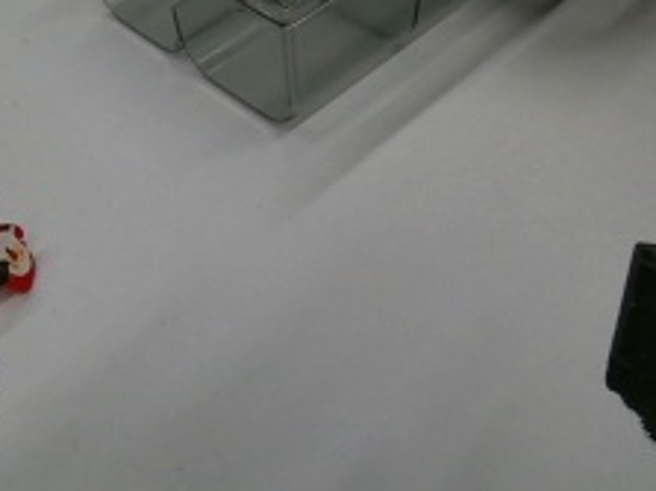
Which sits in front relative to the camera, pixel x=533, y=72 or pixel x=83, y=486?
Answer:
Pixel x=83, y=486.
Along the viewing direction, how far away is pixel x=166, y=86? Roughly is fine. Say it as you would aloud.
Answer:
Twenty-four centimetres.
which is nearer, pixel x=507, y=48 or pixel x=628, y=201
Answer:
Pixel x=628, y=201.
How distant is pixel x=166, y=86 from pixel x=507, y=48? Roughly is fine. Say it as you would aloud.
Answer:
Thirteen centimetres.
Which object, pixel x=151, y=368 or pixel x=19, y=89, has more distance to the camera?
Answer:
Pixel x=19, y=89.
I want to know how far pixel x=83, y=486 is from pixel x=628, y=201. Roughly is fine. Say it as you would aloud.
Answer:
Seventeen centimetres.
